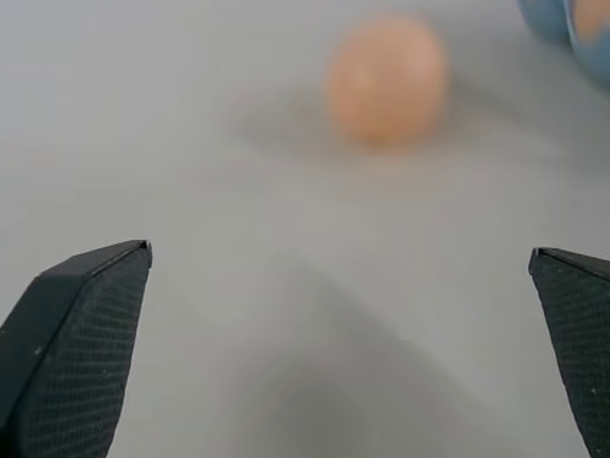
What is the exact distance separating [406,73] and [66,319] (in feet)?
0.46

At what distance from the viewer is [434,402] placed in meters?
0.12

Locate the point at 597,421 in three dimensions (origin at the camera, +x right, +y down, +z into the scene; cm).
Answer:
(4.2, 2.8, 8.1)

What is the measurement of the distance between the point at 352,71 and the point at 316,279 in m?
0.07

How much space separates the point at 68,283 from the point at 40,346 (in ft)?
0.04

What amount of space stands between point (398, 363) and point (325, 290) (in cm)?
2.8

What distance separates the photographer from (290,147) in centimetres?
20.2

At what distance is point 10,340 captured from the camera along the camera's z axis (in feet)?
0.21

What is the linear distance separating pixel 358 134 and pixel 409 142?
0.02 metres

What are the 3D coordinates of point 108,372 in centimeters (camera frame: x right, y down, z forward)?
(-2.8, 2.1, 8.1)

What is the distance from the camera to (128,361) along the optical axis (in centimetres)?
9.2

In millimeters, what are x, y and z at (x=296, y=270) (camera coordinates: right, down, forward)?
(-2, 11, 156)

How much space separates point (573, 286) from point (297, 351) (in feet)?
0.22

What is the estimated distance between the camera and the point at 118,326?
0.283 feet

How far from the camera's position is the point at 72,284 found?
0.07 meters

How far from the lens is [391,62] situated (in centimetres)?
18.0

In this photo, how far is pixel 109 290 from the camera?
8.2 centimetres

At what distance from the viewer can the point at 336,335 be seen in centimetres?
14.1
